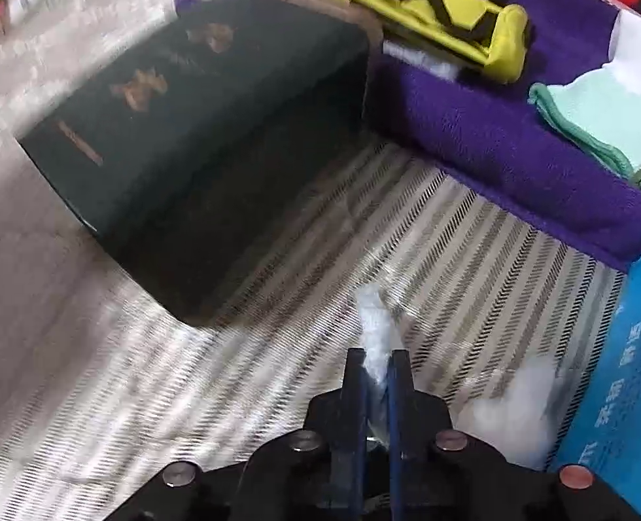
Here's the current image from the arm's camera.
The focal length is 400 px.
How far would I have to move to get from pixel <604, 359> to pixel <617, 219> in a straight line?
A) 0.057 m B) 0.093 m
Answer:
A) 0.057 m
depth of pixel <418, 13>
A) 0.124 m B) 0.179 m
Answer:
B) 0.179 m
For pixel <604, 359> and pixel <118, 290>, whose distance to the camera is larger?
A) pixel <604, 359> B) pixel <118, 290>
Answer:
B) pixel <118, 290>
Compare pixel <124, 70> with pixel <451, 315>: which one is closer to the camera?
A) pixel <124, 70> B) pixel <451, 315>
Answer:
A) pixel <124, 70>
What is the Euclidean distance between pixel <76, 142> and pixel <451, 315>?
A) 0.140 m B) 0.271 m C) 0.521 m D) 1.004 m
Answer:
A) 0.140 m
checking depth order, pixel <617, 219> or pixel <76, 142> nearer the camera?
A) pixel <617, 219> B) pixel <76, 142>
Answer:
B) pixel <76, 142>
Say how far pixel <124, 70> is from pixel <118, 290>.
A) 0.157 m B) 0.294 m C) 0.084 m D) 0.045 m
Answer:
C) 0.084 m
